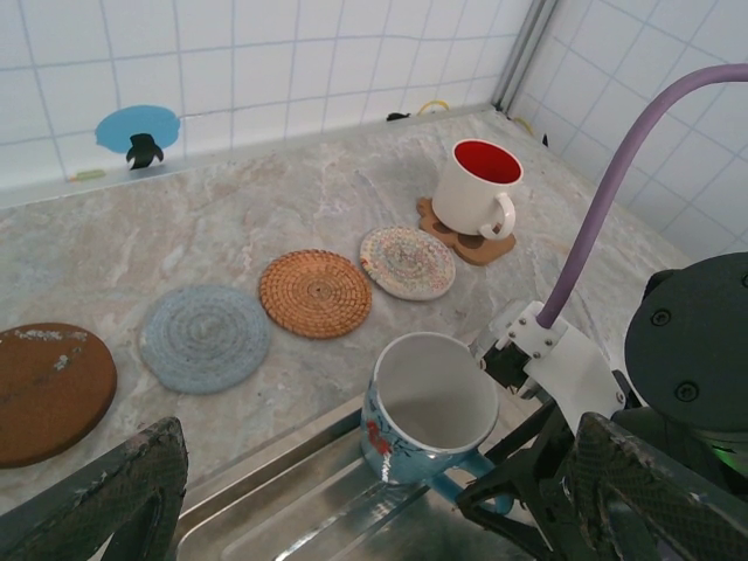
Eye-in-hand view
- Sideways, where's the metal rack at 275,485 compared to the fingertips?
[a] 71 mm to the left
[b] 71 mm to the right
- a
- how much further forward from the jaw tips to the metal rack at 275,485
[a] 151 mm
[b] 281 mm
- a
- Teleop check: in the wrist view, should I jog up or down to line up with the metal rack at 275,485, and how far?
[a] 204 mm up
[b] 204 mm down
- b
